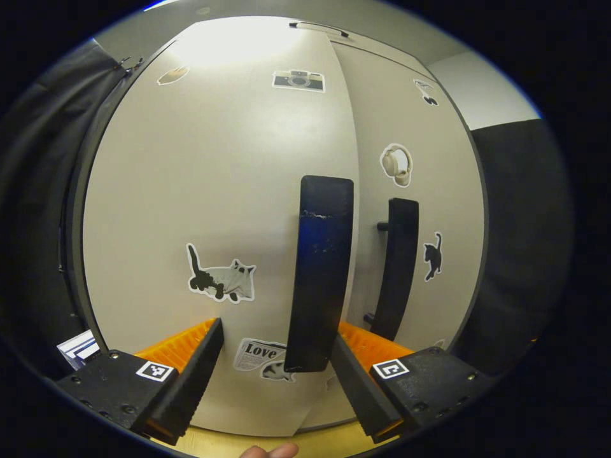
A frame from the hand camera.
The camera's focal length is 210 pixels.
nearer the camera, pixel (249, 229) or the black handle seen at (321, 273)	the black handle seen at (321, 273)
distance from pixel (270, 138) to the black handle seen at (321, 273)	0.12 metres
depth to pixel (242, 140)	0.14 metres
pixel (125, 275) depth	0.12 metres
